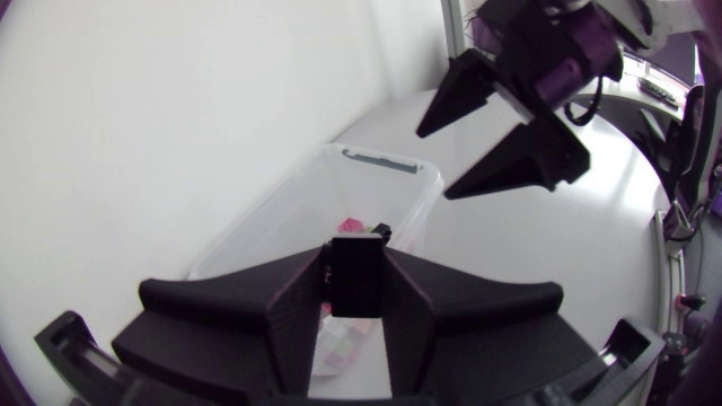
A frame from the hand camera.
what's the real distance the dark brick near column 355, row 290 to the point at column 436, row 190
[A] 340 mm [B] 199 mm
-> [B]
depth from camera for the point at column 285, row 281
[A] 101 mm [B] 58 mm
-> [B]
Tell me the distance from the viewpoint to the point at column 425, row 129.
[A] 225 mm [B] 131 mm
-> [A]
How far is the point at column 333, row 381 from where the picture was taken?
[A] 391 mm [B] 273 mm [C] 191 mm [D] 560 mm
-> [B]
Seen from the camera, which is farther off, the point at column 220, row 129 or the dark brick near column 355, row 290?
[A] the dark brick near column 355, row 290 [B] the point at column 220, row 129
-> [B]
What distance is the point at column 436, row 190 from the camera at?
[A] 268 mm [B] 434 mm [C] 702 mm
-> [A]
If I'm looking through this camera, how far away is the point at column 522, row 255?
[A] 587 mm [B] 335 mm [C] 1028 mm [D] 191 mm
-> [B]
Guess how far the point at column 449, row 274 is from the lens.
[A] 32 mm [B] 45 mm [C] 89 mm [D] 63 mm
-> [D]
